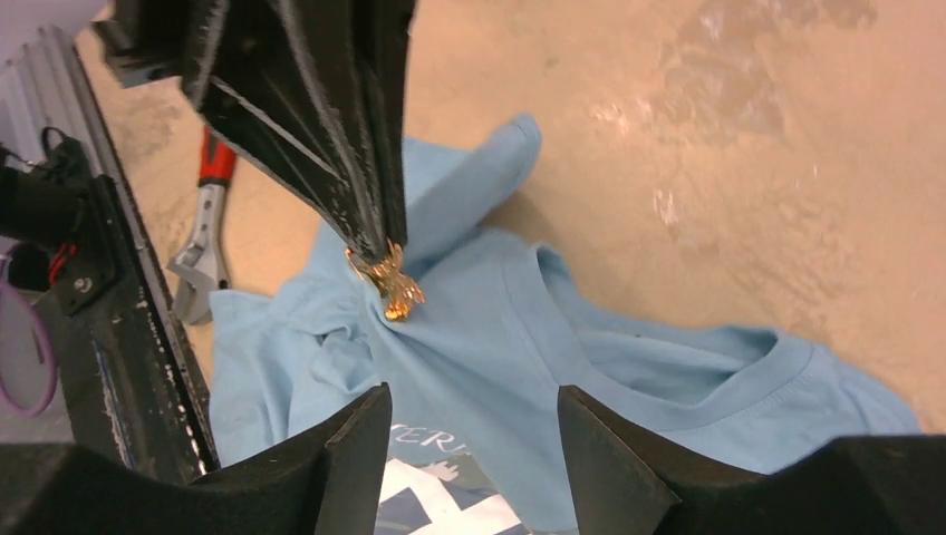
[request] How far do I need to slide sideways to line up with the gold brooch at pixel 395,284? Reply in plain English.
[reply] Taken left-right from the claw, the gold brooch at pixel 395,284 is located 0.030 meters to the left.
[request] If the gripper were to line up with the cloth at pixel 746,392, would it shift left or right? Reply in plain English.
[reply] To grasp the cloth at pixel 746,392, the jaws have to slide right.
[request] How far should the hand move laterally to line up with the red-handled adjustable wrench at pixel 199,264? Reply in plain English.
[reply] Measured left/right from the fingertips, the red-handled adjustable wrench at pixel 199,264 sits 0.233 meters to the left.
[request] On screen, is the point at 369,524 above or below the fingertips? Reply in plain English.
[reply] The point at 369,524 appears below the fingertips in the image.
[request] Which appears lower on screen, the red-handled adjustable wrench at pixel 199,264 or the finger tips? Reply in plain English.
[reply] The finger tips are lower in the picture.
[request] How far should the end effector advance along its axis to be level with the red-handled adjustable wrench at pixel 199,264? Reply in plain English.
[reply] In the gripper's forward direction, the gap from the tips to the red-handled adjustable wrench at pixel 199,264 measures 0.224 meters.
